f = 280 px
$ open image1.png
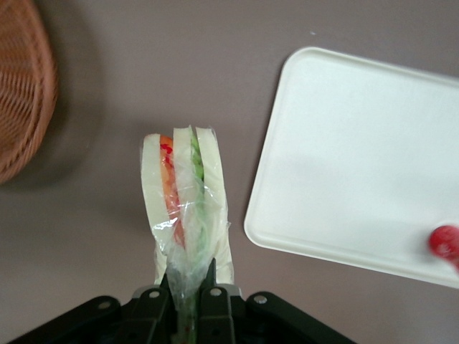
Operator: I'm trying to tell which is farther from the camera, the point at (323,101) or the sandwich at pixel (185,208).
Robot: The point at (323,101).
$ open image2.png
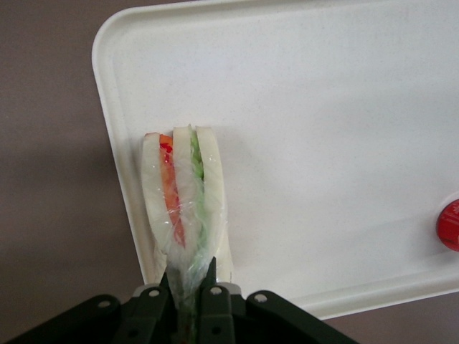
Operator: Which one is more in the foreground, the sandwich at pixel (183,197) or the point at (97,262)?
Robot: The sandwich at pixel (183,197).
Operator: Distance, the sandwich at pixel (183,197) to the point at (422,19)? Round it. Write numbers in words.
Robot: Twenty-three centimetres.
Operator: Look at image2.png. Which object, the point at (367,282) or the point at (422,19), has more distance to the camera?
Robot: The point at (367,282).
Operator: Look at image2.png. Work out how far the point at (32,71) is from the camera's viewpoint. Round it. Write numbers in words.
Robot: Twenty centimetres.
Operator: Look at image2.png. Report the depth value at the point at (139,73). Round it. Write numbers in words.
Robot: Twenty centimetres.
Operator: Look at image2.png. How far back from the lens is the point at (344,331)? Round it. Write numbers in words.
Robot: Twenty-seven centimetres.
